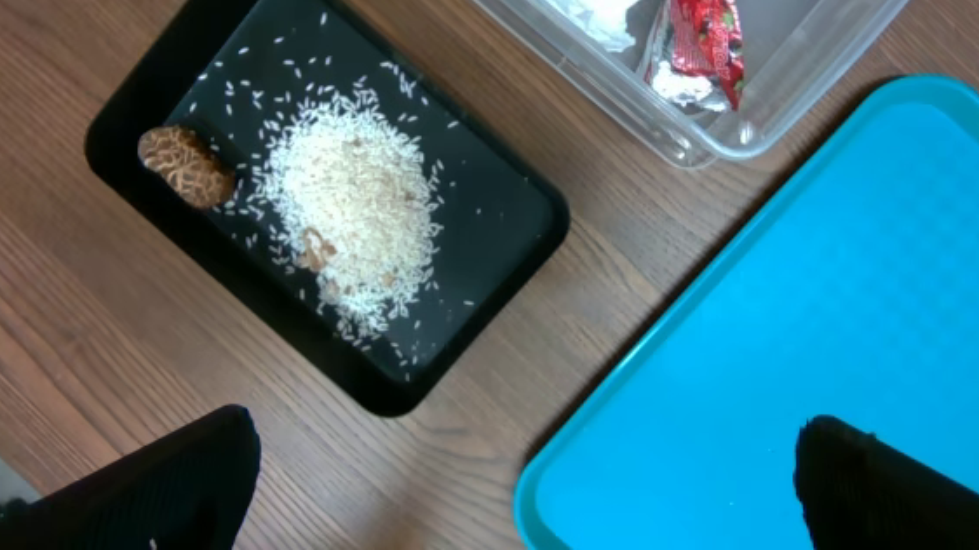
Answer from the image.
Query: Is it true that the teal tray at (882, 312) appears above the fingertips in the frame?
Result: yes
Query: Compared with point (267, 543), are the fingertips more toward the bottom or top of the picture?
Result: top
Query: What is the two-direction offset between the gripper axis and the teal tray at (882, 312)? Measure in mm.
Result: right: 236, down: 138
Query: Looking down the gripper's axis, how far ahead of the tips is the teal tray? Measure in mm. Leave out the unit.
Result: 247
